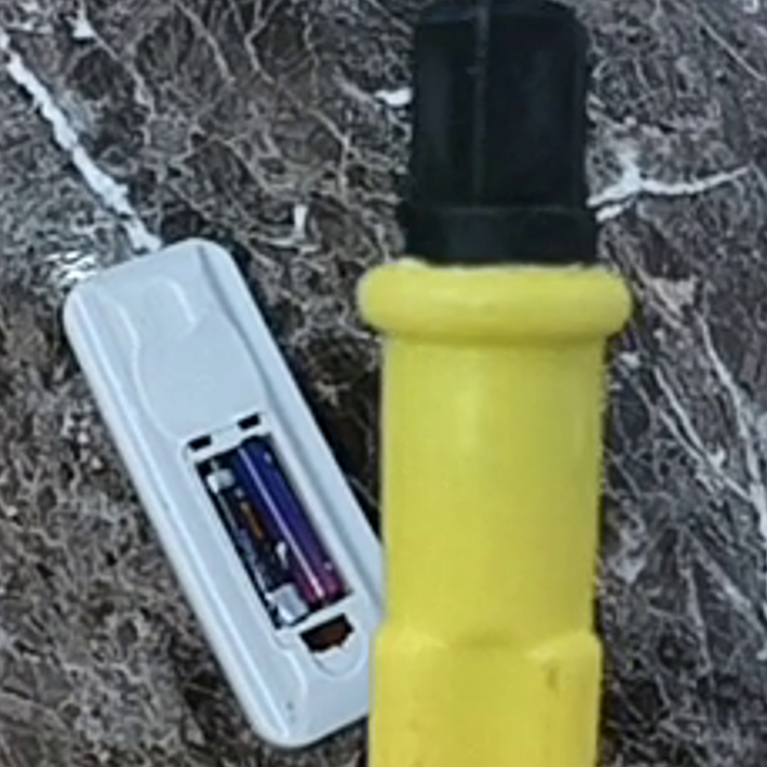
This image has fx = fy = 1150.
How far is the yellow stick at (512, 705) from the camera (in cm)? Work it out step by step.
Physical size ≈ 1.6 cm
Opposite edges: (373, 705), (597, 705)
Size in the image = 597 − 373 = 224 px
Distance from the camera = focal length × physical size ÷ size in the image = 1150 × 1.6 ÷ 224 = 8.2 cm
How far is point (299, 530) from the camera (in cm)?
27.8
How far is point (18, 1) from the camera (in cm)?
33.4
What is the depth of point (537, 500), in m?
0.08
